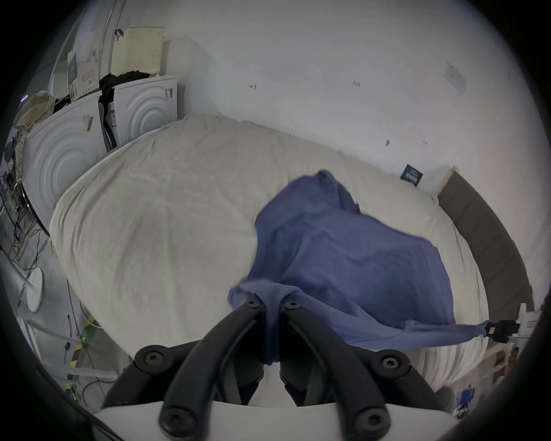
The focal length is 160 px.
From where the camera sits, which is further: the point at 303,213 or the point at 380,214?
the point at 380,214

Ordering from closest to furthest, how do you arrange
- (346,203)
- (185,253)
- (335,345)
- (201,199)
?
(335,345), (185,253), (201,199), (346,203)

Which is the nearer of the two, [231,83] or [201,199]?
[201,199]

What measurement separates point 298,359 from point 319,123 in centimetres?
114.4

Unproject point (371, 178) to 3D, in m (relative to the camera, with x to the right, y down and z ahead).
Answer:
(0.475, -0.212, 0.706)

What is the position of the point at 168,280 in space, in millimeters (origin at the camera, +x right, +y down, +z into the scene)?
(-183, 101, 227)

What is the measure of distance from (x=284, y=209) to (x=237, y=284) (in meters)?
0.195

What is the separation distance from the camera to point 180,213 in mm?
327

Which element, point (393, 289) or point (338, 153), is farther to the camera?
point (338, 153)

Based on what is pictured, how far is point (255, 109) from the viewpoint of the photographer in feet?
3.141

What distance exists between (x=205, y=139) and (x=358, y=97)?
0.920 metres

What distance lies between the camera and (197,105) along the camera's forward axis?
100.3 cm

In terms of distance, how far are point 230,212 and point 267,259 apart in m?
0.142

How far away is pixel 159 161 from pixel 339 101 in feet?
3.341

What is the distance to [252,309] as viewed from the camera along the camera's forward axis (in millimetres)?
84

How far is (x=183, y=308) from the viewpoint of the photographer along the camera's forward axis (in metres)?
0.207

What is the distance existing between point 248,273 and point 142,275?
0.198 m

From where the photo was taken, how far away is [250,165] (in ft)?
1.688

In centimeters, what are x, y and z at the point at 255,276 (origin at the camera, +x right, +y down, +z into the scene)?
(-3.4, 9.2, 26.4)

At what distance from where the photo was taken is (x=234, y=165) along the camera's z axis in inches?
19.59

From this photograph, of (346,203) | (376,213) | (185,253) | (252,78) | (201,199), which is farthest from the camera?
(252,78)

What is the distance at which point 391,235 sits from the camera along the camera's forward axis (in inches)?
16.31

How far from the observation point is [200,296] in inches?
8.95
